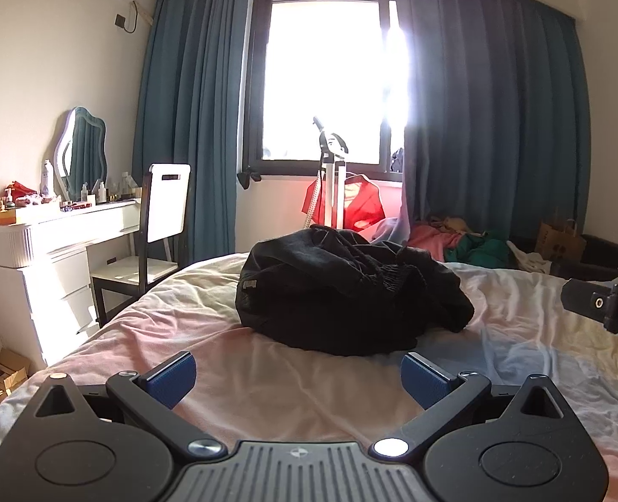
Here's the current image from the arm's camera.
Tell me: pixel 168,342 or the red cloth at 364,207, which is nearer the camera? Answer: pixel 168,342
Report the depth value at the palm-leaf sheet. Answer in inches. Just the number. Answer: not visible
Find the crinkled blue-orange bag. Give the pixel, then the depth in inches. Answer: not in view
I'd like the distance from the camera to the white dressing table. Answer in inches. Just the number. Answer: 36.7
